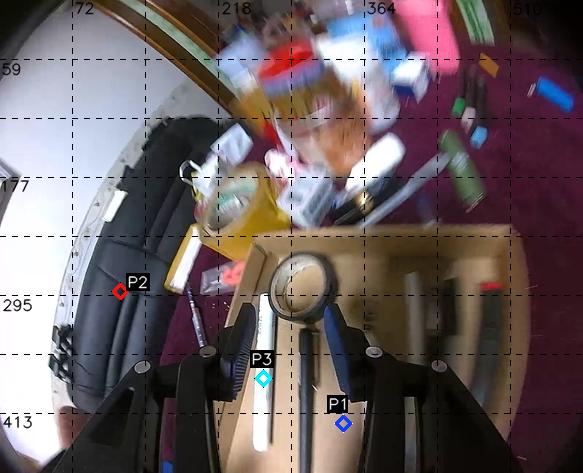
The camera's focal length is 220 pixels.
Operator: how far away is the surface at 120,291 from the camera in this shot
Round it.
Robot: approx. 79 cm
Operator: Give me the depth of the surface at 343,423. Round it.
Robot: approx. 12 cm
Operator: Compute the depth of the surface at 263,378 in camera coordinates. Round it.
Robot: approx. 16 cm
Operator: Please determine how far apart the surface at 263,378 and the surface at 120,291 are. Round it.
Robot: approx. 97 cm
